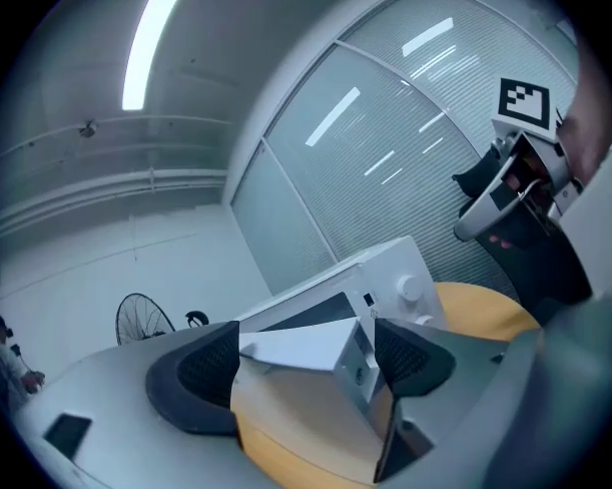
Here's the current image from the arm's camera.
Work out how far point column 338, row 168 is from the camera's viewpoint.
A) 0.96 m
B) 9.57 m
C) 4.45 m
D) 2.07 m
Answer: A
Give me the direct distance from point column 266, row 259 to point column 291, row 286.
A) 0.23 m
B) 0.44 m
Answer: B
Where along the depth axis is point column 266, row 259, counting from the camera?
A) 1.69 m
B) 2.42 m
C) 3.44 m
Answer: A
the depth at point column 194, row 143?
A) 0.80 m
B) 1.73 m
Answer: B
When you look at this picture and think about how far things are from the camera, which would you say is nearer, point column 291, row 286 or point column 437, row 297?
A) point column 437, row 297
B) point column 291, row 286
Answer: A
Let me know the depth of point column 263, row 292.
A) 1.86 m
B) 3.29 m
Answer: A
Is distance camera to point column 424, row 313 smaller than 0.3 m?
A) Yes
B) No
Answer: A
